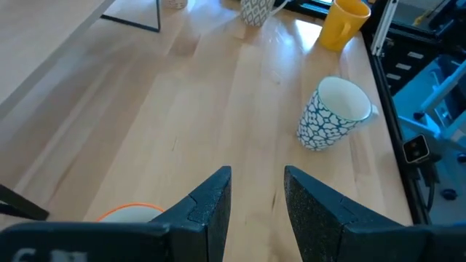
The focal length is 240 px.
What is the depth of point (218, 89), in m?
0.449
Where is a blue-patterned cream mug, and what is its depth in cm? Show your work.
Location: (337, 92)
Opposite edges: (297, 129), (362, 91)
Apparent size = √((362 − 297)² + (129 − 91)²) = 75 px
Actual size ≈ 11.4 cm
Depth = focal length × actual size ÷ apparent size = 240 × 11.4 ÷ 75 = 36.5 cm
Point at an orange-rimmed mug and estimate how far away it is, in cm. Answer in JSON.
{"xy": [133, 212], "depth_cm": 21.0}
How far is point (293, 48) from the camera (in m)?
0.571
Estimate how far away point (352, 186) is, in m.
0.387
